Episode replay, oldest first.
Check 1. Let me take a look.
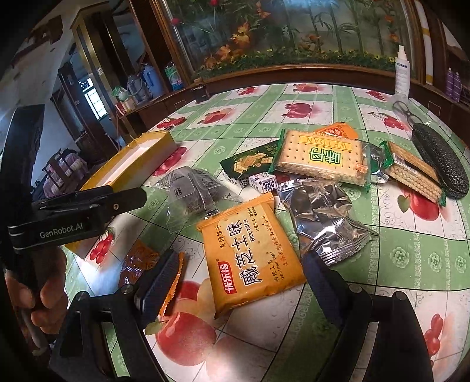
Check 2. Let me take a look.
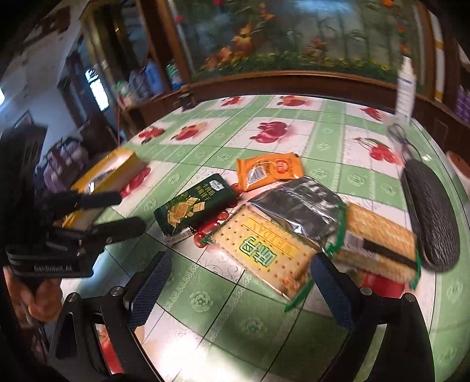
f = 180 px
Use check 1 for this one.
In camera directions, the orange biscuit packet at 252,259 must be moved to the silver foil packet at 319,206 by 5.7 centimeters right, 4.0 centimeters up and 0.9 centimeters forward.
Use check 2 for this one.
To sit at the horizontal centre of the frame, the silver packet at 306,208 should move left.
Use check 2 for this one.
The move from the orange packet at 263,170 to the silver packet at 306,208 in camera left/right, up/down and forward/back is 3.2 centimeters right, 4.5 centimeters down and 5.9 centimeters back.
